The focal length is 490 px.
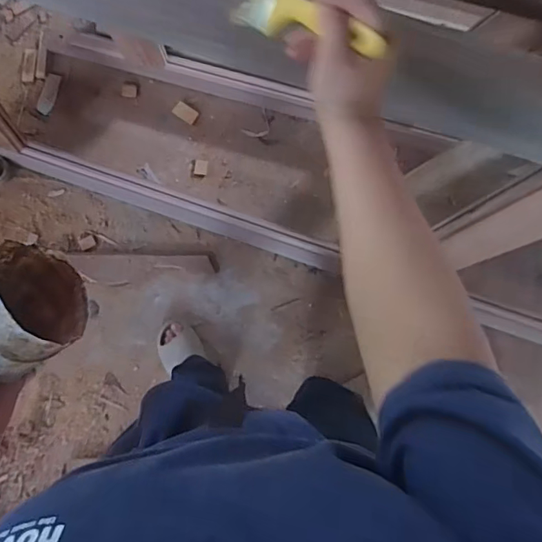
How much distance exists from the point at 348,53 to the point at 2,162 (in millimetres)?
1304

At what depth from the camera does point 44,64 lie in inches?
54.22

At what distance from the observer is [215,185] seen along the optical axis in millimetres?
1434

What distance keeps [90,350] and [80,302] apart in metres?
0.943

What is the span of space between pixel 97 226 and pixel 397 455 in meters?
1.240

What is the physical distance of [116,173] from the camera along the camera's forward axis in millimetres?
1381

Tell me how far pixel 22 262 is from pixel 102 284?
0.886m

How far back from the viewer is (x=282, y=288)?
1.432 meters

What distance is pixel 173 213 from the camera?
141.5 centimetres

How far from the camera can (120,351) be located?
1391 mm

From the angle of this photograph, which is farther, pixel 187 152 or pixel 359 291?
pixel 187 152

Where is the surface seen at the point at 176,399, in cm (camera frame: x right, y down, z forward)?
(-10.6, 13.5, 54.1)

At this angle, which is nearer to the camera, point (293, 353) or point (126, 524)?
point (126, 524)

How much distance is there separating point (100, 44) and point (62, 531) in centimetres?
138.7

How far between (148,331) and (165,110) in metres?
0.661

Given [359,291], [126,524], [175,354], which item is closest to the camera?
[126,524]

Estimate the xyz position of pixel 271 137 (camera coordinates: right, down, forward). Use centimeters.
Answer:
(-0.4, -40.2, 142.2)

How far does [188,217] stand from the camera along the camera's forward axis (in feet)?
4.653

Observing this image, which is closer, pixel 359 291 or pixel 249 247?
pixel 359 291

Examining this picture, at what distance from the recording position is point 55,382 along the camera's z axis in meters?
1.356

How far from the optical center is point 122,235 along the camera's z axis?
138.7cm

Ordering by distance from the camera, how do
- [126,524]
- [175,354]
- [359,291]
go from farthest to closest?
1. [175,354]
2. [359,291]
3. [126,524]

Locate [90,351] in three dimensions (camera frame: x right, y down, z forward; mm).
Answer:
(-518, 225, 1373)
